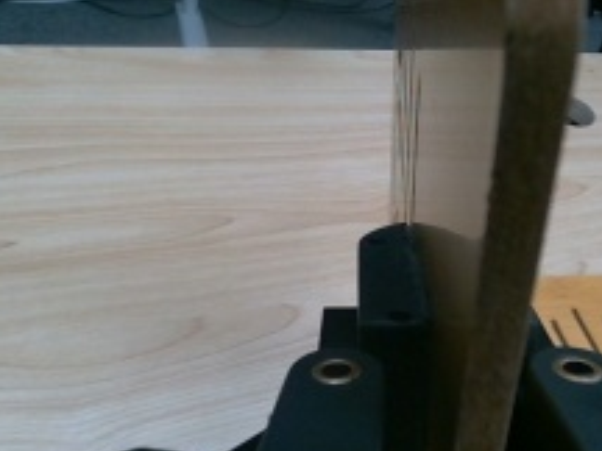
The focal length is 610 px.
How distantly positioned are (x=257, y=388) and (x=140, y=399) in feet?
0.145

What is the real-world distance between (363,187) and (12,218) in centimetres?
17.7

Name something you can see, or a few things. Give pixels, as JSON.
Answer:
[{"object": "board", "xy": [494, 173]}]

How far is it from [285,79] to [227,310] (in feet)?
0.661

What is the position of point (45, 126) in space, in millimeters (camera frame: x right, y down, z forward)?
(-137, -54, 345)

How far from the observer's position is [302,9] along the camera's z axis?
188.1cm

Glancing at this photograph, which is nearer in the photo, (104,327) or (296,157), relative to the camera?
(104,327)

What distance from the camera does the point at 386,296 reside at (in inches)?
3.41

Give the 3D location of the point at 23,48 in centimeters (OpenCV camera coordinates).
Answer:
(-17.1, -11.0, 39.6)

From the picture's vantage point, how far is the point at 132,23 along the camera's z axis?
5.382ft

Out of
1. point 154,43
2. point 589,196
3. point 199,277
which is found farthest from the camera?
point 154,43

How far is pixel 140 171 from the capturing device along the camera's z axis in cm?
32.8

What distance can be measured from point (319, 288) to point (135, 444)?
106 millimetres

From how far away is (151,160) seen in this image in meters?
0.336

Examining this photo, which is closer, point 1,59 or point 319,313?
point 319,313

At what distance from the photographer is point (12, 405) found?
22.6cm

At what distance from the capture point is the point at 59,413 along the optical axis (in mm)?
226

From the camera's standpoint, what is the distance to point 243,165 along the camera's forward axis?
0.344 m
